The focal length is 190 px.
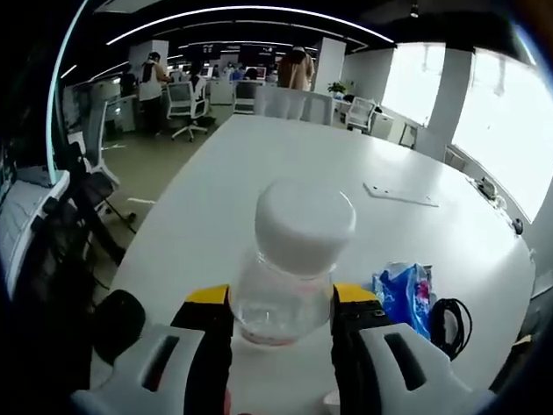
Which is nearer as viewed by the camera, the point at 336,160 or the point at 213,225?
the point at 213,225

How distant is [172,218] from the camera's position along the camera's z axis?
0.269 m

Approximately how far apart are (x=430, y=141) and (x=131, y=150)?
3.684 m

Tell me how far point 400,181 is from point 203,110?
2.705m

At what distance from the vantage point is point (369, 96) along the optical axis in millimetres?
3795

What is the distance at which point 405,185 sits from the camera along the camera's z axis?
0.476 meters

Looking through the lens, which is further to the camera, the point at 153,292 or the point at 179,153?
the point at 179,153

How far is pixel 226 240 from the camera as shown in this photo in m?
0.255

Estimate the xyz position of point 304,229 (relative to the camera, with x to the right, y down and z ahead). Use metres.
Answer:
(0.008, 0.007, 0.056)

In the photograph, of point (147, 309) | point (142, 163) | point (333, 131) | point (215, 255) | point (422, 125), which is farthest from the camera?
point (422, 125)

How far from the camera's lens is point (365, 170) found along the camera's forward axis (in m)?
0.501

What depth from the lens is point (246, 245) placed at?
254 millimetres

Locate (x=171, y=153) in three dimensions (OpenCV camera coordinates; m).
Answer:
(-1.357, -0.684, 2.051)

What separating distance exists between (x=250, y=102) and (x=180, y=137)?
1225mm

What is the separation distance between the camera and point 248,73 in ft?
8.313

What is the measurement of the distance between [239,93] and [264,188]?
2494 mm

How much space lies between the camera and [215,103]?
413.7cm

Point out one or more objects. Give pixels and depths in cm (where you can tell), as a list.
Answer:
- clear plastic bottle (285, 261)
- blue packet (404, 290): 17.3 cm
- thin flat sheet (400, 194): 42.6 cm
- white table (260, 162): 44.4 cm
